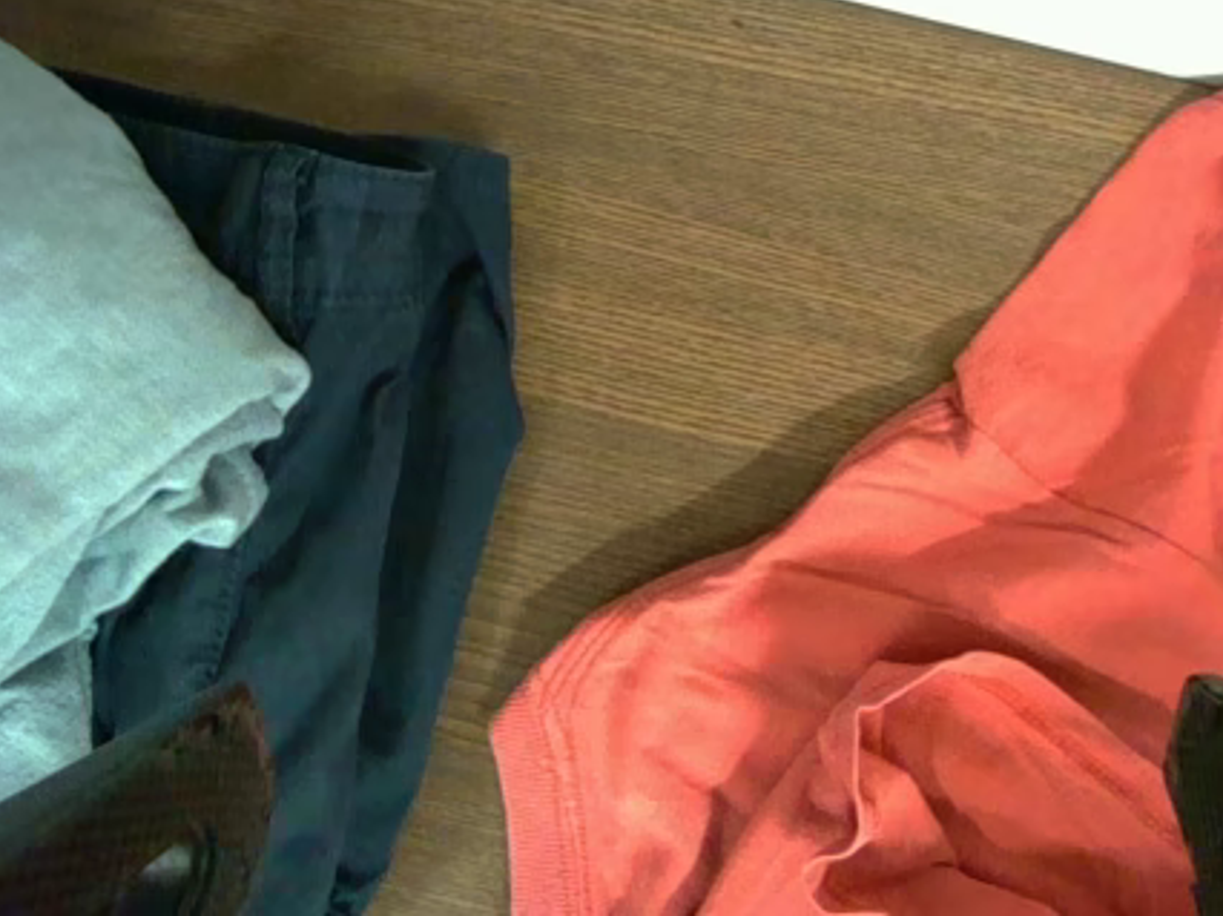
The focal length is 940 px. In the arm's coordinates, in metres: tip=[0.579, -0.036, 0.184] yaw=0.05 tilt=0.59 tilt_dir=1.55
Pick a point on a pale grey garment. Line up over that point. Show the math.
Pale grey garment: pixel (50, 374)
Spot straight below the gripper: (693, 599)
Error right in the image ≈ -0.139 m
Error up in the image ≈ 0.051 m
Image right, in the arm's axes = (cos(yaw), sin(yaw)) = (cos(0.05), sin(0.05)) = (0.999, 0.050)
Image up, in the arm's axes = (-sin(yaw), cos(yaw)) = (-0.050, 0.999)
Move = error right * image right + error up * image up = -0.139 * (0.999, 0.050) + 0.051 * (-0.050, 0.999) = (-0.141, 0.044) m
Target = tip + move = (0.579, -0.036) + (-0.141, 0.044) = (0.438, 0.008) m
Distance to move = sqrt((-0.141)^2 + 0.044^2) = 0.148 m
Lined up already (within 0.02 m)? 0.148 >= 0.02, so no
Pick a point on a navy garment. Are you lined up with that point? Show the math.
Navy garment: pixel (351, 225)
Spot straight below the gripper: (693, 599)
Error right in the image ≈ -0.090 m
Error up in the image ≈ 0.096 m
Image right, in the arm's axes = (cos(yaw), sin(yaw)) = (cos(0.05), sin(0.05)) = (0.999, 0.050)
Image up, in the arm's axes = (-sin(yaw), cos(yaw)) = (-0.050, 0.999)
Move = error right * image right + error up * image up = -0.090 * (0.999, 0.050) + 0.096 * (-0.050, 0.999) = (-0.095, 0.091) m
Target = tip + move = (0.579, -0.036) + (-0.095, 0.091) = (0.484, 0.055) m
Distance to move = sqrt((-0.095)^2 + 0.091^2) = 0.132 m
Lined up (within 0.02 m)? 0.132 >= 0.02, so no
